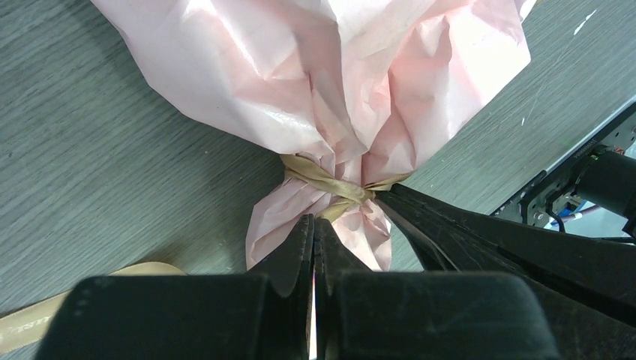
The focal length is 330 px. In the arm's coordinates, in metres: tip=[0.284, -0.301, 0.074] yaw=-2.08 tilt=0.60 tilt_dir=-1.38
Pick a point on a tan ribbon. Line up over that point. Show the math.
Tan ribbon: pixel (25, 324)
Going straight down, the gripper lands at: (268, 170)
Gap right in the image ≈ -0.136 m
Gap up in the image ≈ -0.058 m
Image right, in the arm's axes = (cos(yaw), sin(yaw)) = (cos(-2.08), sin(-2.08)) = (-0.487, -0.873)
Image up, in the arm's axes = (-sin(yaw), cos(yaw)) = (0.873, -0.487)
Move = gap right × image right + gap up × image up = -0.136 × (-0.487, -0.873) + (-0.058) × (0.873, -0.487) = (0.016, 0.147) m
Goal = tip + move = (0.284, -0.301) + (0.016, 0.147) = (0.300, -0.154) m
Distance to move = √(0.016² + 0.147²) = 0.148 m
Lined up already (within 0.02 m)? 0.148 ≥ 0.02, so no
